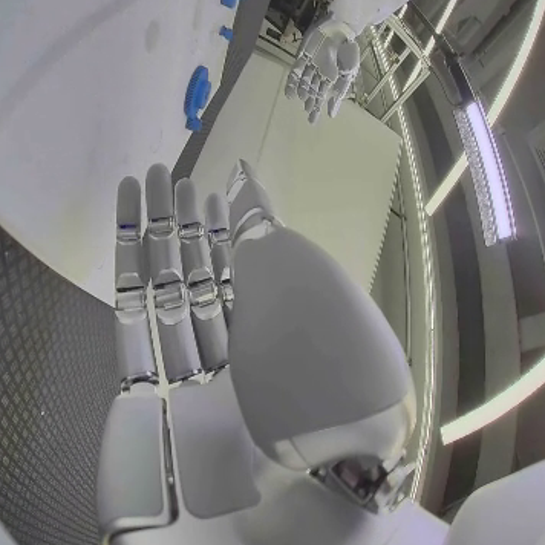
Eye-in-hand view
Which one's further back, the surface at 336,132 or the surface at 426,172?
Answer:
surface at 426,172
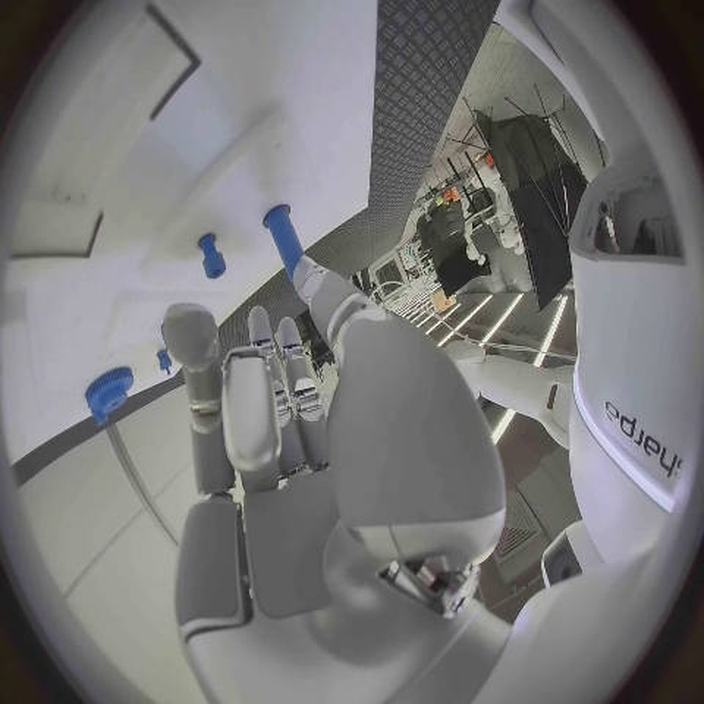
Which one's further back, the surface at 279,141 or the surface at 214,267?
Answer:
surface at 214,267
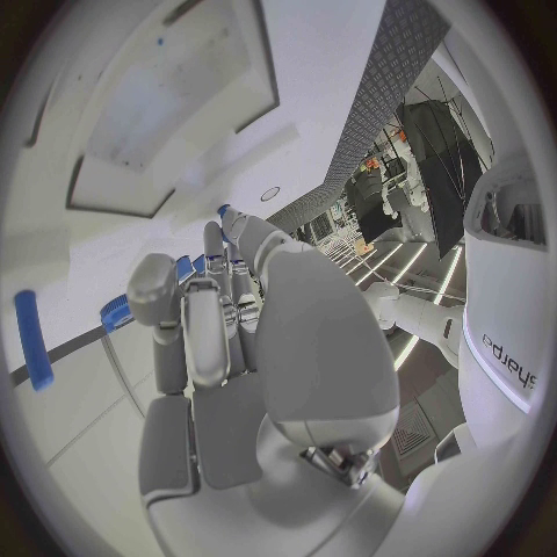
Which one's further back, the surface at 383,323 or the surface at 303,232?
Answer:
surface at 303,232
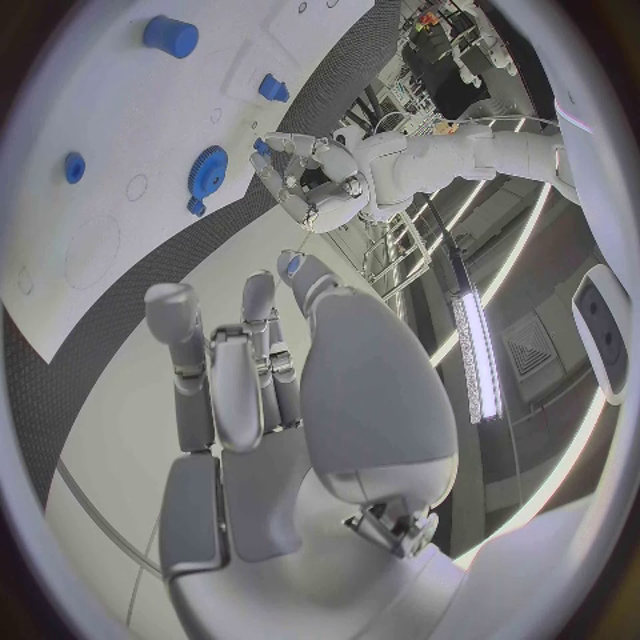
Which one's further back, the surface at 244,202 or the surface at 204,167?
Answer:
surface at 244,202
